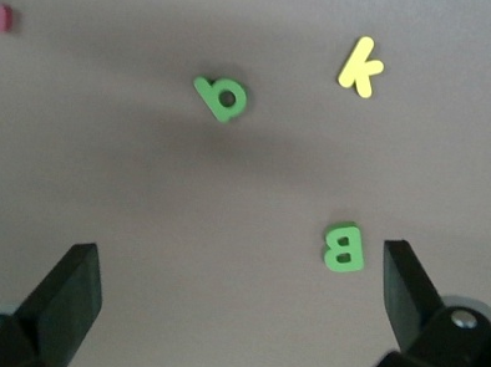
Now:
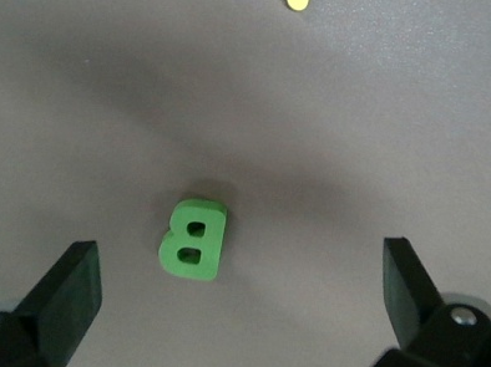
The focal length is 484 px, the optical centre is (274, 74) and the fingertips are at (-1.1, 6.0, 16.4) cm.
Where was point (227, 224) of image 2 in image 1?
[361, 234]
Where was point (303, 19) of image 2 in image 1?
[371, 103]
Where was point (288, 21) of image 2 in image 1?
[362, 106]
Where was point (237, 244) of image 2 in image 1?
[369, 243]
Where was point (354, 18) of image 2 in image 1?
[404, 95]
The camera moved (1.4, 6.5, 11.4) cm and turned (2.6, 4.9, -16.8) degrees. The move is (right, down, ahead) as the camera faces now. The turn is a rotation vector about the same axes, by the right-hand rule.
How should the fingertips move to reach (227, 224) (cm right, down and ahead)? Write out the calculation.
Same point in image 1: (361, 234)
Lens distortion: small
Without the rotation = (361, 234) rotated by (-2.6, -4.9, 16.8) degrees = (267, 270)
Parallax in y = 270 − 224 = 46 px
Pixels from centre = 270 − 74 = 196 px
Depth = (focal length × move down − pixels from centre × move ahead) ÷ parallax = (484 × 6.5 − 196 × 11.4) ÷ 46 = (3146 − 2234.4) ÷ 46 = 911.6 ÷ 46 = 19.8 cm
Right of the camera = (x − centre x) × depth ÷ focal length = (227 − 274) × 19.8 ÷ 484 = -1.9 cm
Down from the camera = (y − centre y) × depth ÷ focal length = (224 − 74) × 19.8 ÷ 484 = 6.1 cm
From the fingertips = (right, down, depth) − fingertips = (-1.9, 6.1, 19.8) − (-1.1, 6.0, 16.4) = (-0.8, 0.1, 3.4) cm
Between the fingers? no
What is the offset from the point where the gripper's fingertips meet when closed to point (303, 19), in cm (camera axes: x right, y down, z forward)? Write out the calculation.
Same point in image 1: (371, 103)
Lens distortion: small
Without the rotation = (371, 103) rotated by (-2.6, -4.9, 16.8) degrees = (314, 145)
Parallax in y = 145 − 19 = 126 px
Pixels from centre = 145 − 74 = 71 px
Depth = (focal length × move down − pixels from centre × move ahead) ÷ parallax = (484 × 6.5 − 71 × 11.4) ÷ 126 = (3146 − 809.4) ÷ 126 = 2336.6 ÷ 126 = 18.5 cm
Right of the camera = (x − centre x) × depth ÷ focal length = (303 − 274) × 18.5 ÷ 484 = 1.1 cm
Down from the camera = (y − centre y) × depth ÷ focal length = (19 − 74) × 18.5 ÷ 484 = -2.1 cm
From the fingertips = (right, down, depth) − fingertips = (1.1, -2.1, 18.5) − (-1.1, 6.0, 16.4) = (2.2, -8.1, 2.1) cm
Between the fingers? no
